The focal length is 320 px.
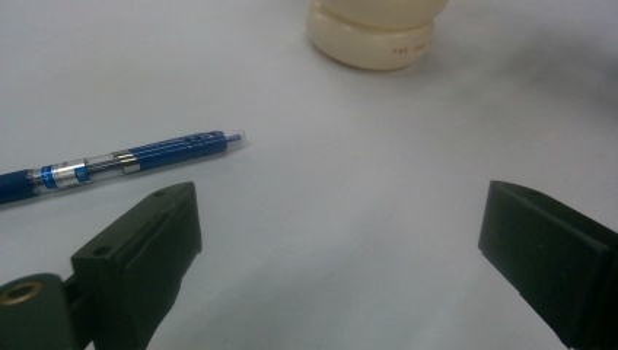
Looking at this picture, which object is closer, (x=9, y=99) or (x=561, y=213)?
(x=561, y=213)

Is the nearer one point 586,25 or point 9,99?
point 9,99

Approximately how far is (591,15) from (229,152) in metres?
0.465

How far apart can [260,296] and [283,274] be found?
0.042 ft

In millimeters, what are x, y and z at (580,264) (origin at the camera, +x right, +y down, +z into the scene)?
(55, 18, 63)

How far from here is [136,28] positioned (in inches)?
9.79

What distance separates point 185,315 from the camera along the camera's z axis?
0.118m

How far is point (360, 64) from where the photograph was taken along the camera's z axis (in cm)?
23.3

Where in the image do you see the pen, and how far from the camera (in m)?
[124, 161], 0.151 m

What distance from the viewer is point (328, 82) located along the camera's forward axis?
0.745 feet

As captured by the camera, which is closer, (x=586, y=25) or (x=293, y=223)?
(x=293, y=223)

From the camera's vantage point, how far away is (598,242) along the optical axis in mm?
61

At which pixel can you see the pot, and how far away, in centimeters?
[372,44], 22.0 centimeters

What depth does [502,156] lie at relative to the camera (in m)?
0.194

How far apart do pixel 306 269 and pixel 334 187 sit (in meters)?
0.048

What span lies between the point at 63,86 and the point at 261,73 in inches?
4.88

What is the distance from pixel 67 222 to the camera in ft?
0.451

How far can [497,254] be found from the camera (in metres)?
0.088

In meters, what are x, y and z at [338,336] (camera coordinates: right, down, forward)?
(0.011, 0.061, 0.119)
